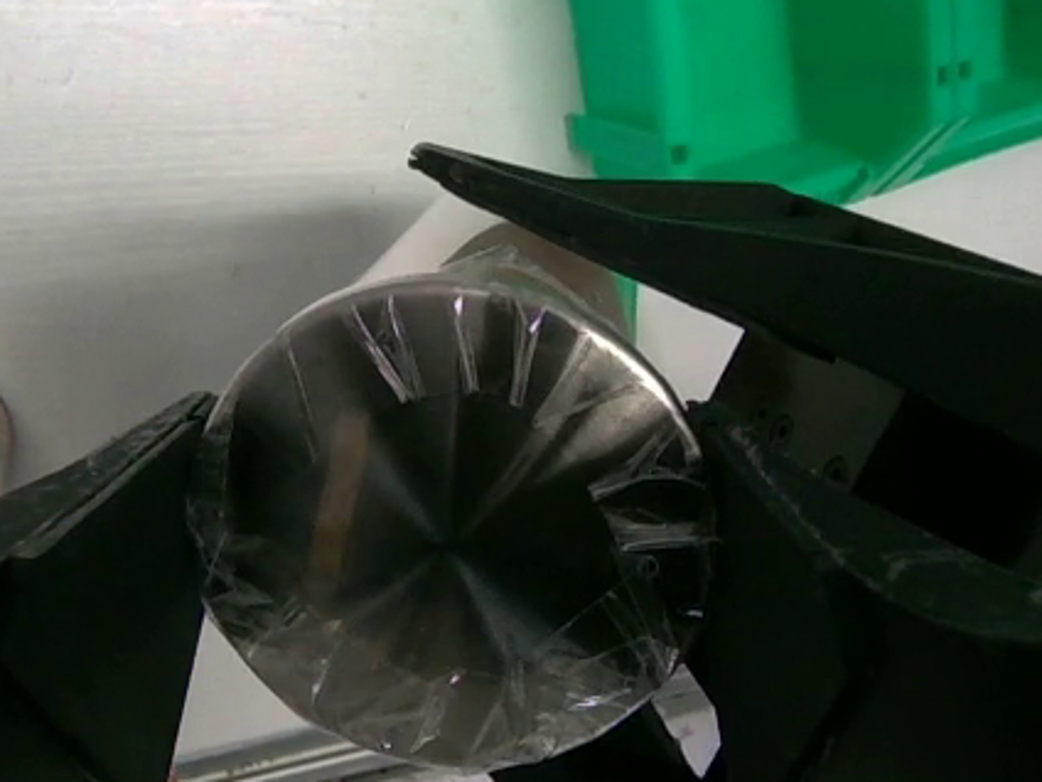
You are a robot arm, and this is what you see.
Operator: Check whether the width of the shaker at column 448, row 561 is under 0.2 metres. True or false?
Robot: true
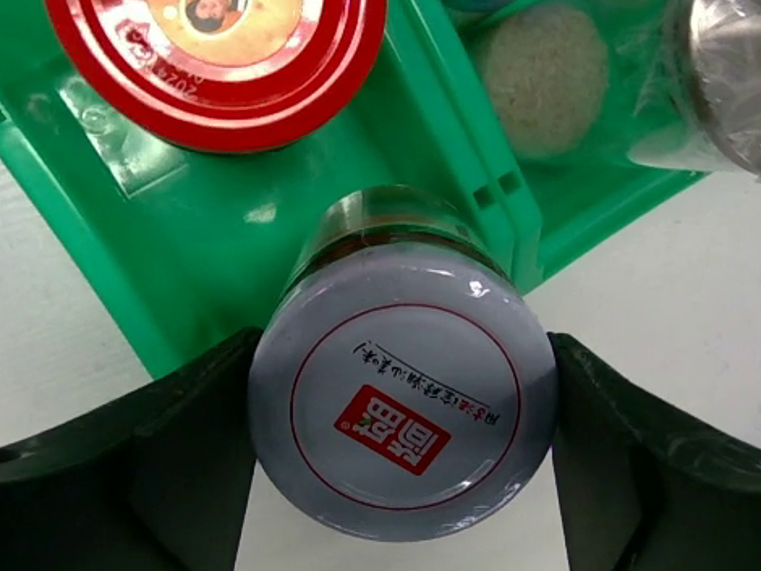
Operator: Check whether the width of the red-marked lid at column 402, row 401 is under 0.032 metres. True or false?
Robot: false
